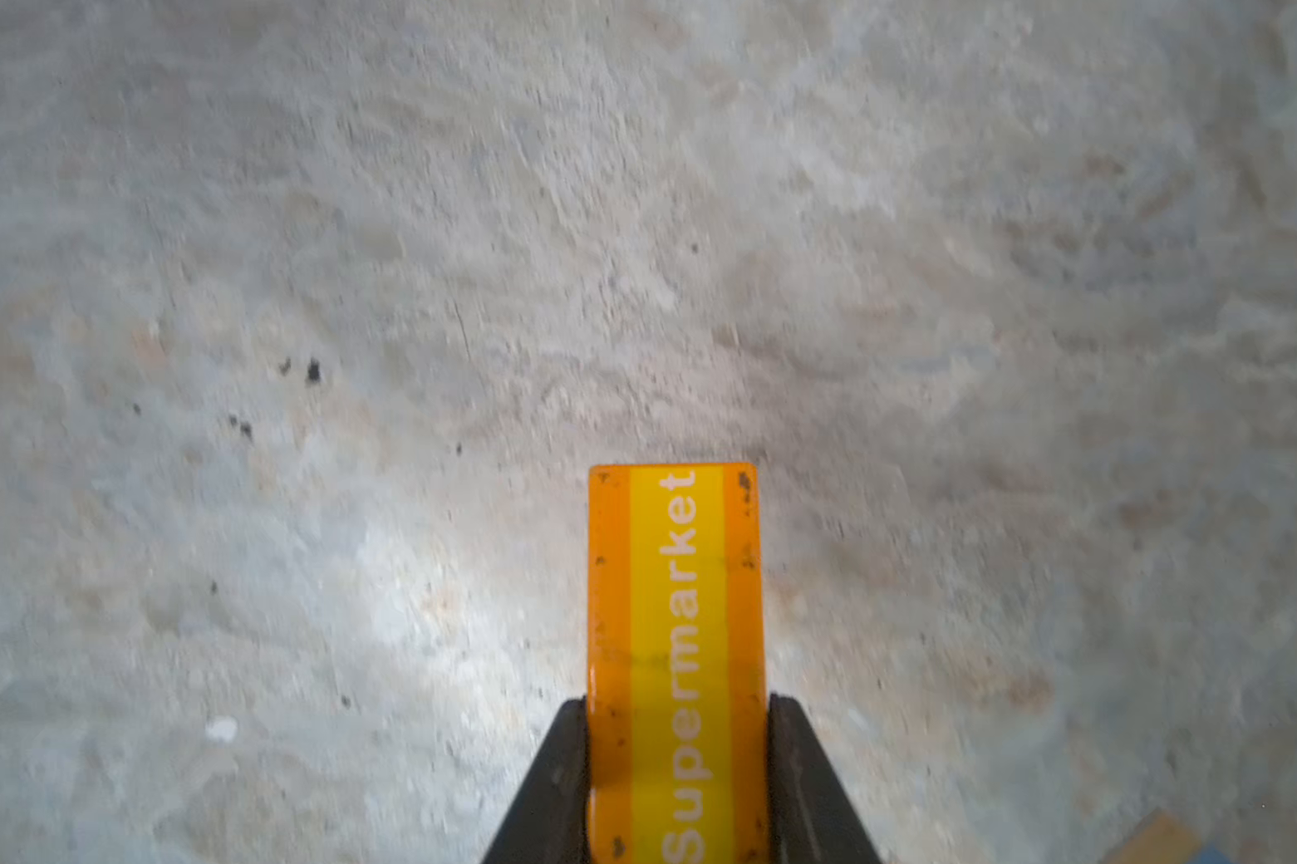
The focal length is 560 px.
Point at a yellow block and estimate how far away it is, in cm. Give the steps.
Pixel: (679, 803)
Endpoints: (589, 669), (764, 666)
Apparent span = √((764 − 589)² + (669 − 666)²) = 175 px
Physical span ≈ 2.4 cm
Depth = focal length × physical span / apparent span = 560 × 2.4 / 175 = 7.7 cm
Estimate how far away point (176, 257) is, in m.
0.173
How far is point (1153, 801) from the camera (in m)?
0.166
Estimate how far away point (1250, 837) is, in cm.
16.6
